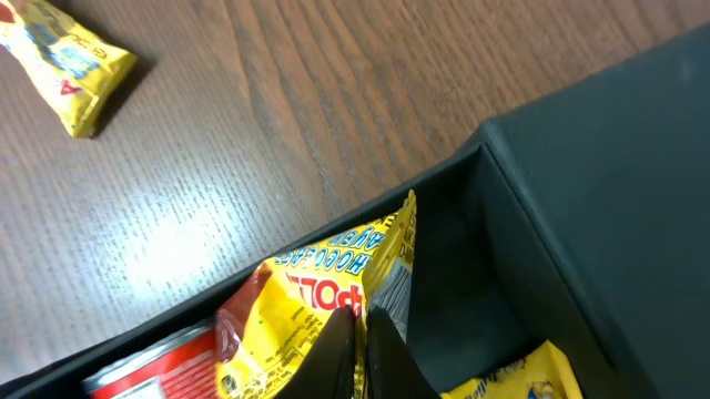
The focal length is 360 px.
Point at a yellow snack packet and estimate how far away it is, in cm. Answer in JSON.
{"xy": [348, 270], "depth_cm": 9.0}
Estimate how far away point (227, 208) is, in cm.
19.5
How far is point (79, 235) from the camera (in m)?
0.200
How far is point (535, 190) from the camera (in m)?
0.106
